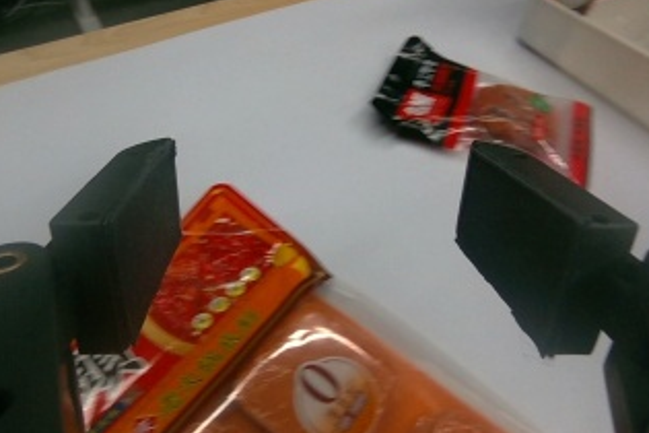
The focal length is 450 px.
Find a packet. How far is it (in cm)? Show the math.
Pixel: (441, 102)
Endpoints: (389, 76), (588, 155)
Apparent size = √((588 − 389)² + (155 − 76)²) = 214 px
Physical size ≈ 15.2 cm
Depth = focal length × physical size ÷ apparent size = 450 × 15.2 ÷ 214 = 32.0 cm
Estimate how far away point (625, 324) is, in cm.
6.8
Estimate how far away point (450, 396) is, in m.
0.208
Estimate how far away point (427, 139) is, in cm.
31.7
